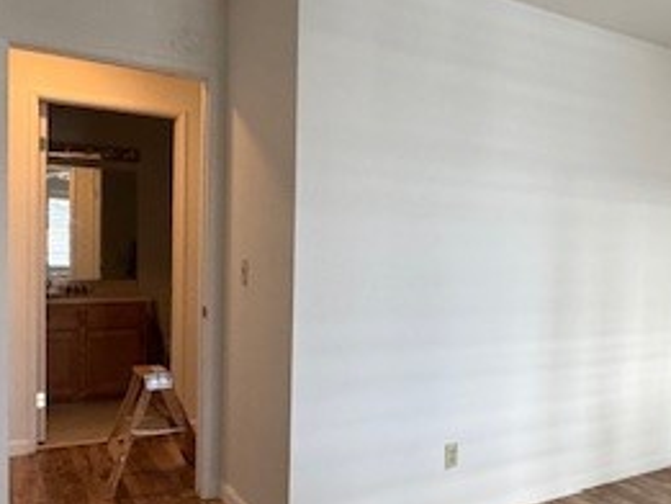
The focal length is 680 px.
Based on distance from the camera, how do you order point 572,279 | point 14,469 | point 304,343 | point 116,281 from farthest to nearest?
1. point 116,281
2. point 14,469
3. point 572,279
4. point 304,343

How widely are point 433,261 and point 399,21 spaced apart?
40.0 inches

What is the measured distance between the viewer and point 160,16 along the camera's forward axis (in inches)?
130

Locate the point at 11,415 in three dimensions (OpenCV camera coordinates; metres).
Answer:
(-1.78, 0.94, 4.17)

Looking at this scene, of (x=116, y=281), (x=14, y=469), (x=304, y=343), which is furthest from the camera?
(x=116, y=281)

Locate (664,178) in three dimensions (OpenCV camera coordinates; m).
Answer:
(1.94, -0.43, 3.71)

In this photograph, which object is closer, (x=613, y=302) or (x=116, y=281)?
(x=613, y=302)

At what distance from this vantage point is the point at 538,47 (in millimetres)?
3230

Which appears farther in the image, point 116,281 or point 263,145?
point 116,281

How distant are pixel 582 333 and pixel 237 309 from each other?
1762 millimetres

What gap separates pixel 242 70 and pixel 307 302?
1.18 meters

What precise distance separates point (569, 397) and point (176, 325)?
2.77m

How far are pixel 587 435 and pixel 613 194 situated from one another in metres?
1.32

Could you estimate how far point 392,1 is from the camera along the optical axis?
9.35 ft

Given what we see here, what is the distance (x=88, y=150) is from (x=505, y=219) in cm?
417

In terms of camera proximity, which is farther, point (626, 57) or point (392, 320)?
point (626, 57)

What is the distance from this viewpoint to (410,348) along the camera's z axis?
2927 millimetres

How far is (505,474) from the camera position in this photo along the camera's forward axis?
3.19m

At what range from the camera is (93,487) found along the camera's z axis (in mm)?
3682

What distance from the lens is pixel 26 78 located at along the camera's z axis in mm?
4098

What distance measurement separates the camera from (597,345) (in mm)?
3471

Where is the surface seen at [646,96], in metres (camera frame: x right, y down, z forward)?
(1.77, -0.87, 3.61)

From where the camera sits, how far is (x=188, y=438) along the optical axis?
4312mm
